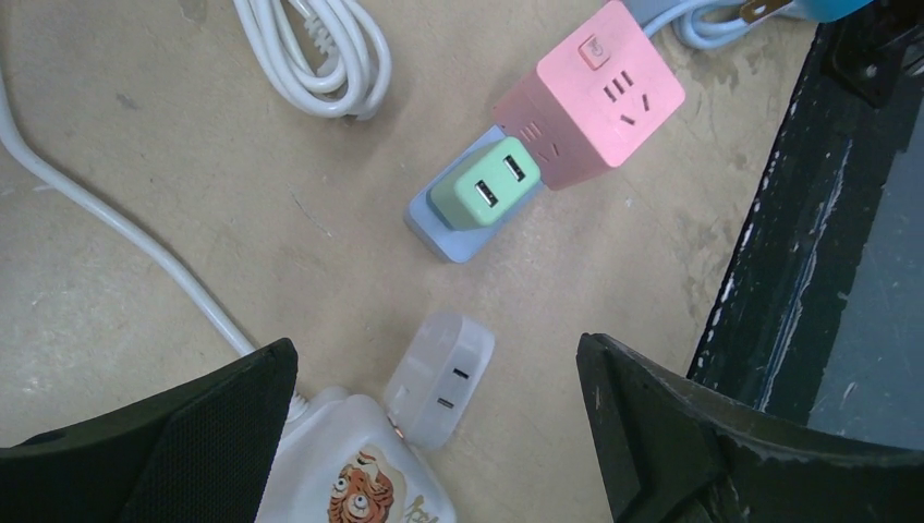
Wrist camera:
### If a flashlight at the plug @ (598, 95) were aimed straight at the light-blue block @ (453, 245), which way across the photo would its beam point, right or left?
left

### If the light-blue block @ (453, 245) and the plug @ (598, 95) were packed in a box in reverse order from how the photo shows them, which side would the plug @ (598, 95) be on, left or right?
left

